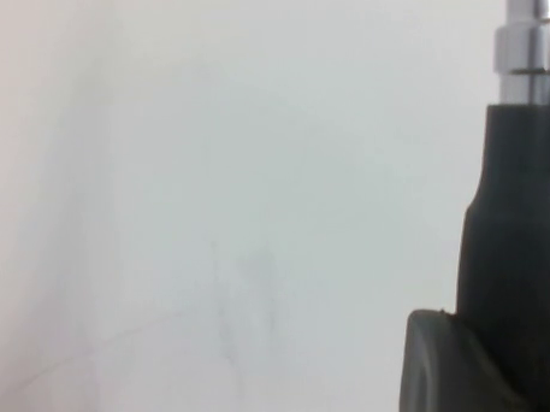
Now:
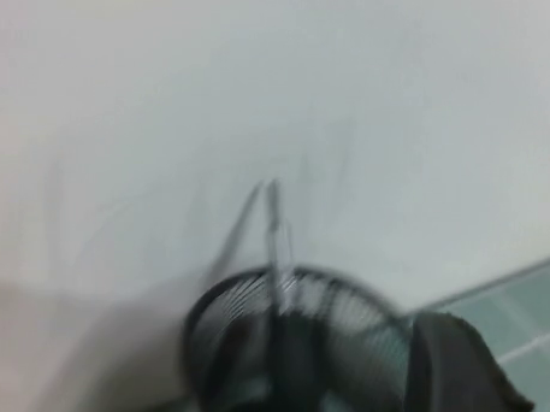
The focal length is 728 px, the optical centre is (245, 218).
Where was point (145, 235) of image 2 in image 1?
out of view
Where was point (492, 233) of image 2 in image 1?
hidden
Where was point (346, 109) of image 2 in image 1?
[235, 241]
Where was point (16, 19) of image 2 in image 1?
out of view
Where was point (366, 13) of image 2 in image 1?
[228, 123]
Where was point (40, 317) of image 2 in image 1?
out of view
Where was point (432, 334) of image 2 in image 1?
on the gripper
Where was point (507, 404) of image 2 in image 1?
on the gripper
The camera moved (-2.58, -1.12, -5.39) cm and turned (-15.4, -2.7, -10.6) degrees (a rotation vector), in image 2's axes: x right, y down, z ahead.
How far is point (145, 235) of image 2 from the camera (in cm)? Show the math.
In image 1: out of view, so can't triangulate
Estimated depth ≈ 27.7 cm
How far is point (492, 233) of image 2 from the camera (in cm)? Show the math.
In image 1: hidden, so can't triangulate
Estimated depth ≈ 39.0 cm
